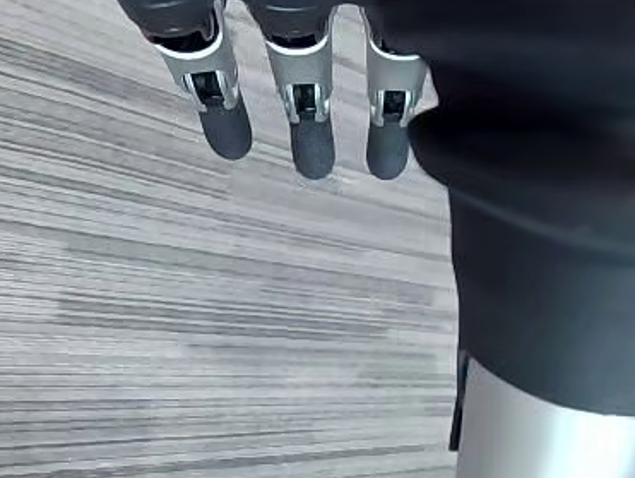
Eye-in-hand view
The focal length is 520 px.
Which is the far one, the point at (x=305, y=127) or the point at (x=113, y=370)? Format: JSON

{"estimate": "point at (x=113, y=370)"}

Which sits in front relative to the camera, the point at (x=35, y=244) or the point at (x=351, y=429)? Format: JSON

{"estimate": "point at (x=35, y=244)"}

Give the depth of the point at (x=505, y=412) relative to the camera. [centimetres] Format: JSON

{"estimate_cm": 7}

